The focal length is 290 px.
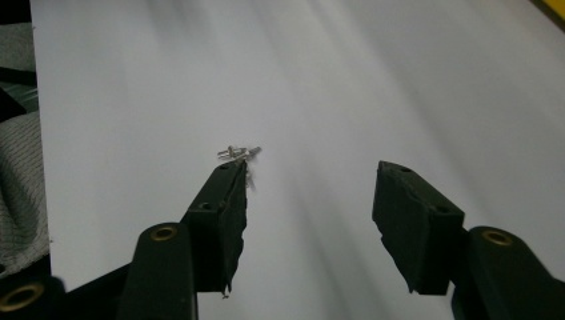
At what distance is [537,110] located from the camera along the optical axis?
17.6 centimetres

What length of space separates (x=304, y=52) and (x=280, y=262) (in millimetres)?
148

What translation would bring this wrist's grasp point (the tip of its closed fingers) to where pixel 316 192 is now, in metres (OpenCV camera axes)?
(0.012, 0.013, 0.063)

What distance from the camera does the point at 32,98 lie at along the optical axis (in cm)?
101.7

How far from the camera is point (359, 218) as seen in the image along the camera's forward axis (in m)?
0.167

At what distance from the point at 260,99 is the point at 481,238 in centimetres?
16.4

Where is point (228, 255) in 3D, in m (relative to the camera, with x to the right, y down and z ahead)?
(-0.014, 0.025, 0.076)

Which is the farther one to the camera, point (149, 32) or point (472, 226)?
point (149, 32)

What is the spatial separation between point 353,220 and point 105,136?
7.26 inches

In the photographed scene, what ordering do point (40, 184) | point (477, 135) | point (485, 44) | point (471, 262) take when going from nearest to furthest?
point (471, 262) < point (477, 135) < point (485, 44) < point (40, 184)

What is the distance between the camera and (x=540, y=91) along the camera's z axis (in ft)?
0.590

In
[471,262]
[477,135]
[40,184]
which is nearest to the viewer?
[471,262]

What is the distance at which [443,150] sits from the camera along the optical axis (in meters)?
0.175

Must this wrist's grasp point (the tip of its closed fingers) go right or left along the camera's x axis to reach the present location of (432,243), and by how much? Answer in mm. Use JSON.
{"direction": "right", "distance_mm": 28}

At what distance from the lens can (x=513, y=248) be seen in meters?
0.062

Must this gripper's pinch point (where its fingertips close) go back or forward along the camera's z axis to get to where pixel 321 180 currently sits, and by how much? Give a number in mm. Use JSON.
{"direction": "forward", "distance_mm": 65}

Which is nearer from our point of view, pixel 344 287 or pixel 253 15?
pixel 344 287

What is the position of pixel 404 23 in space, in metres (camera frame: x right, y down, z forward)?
(0.090, -0.101, 0.213)

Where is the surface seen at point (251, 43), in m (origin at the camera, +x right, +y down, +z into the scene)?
(-0.024, -0.091, 0.226)

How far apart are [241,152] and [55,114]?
0.160 meters

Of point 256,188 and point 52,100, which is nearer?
point 256,188

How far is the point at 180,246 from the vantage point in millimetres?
62

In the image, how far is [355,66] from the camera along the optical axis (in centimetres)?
20.5

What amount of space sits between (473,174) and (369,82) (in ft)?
0.282

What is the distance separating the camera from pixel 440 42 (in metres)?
0.203

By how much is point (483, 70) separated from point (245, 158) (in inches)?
6.58

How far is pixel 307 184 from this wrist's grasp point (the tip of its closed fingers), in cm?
6.7
